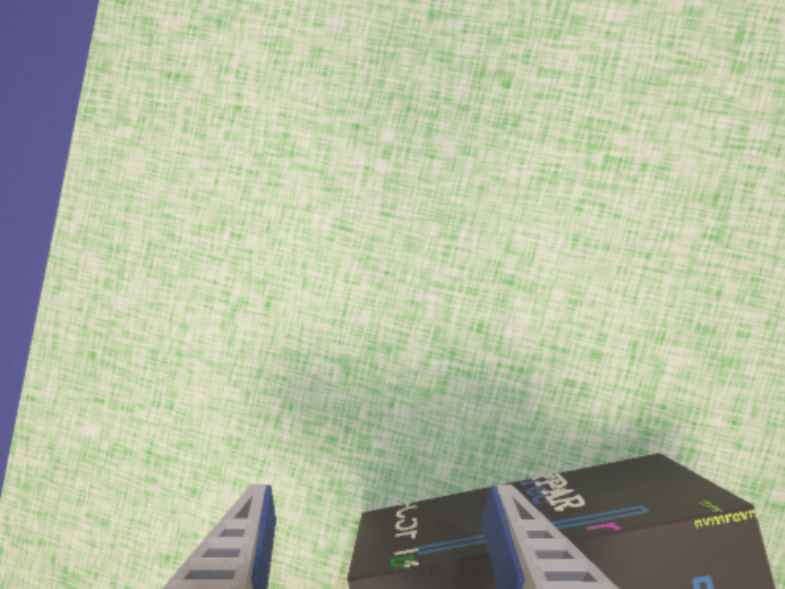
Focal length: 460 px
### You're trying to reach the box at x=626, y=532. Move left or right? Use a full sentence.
To bring the tool in line with the box at x=626, y=532, nudge it right.

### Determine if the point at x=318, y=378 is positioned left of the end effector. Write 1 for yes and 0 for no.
1

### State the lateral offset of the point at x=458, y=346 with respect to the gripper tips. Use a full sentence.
The arm's lateral step to align the jaws with the point at x=458, y=346 is 4.1 centimeters to the right.

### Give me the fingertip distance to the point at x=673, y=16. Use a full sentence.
The Euclidean distance from the gripper fingertips to the point at x=673, y=16 is 22.7 centimeters.

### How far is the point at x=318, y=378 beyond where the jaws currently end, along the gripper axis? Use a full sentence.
The remaining forward travel before the fingers are even with the point at x=318, y=378 is 8.4 centimeters.

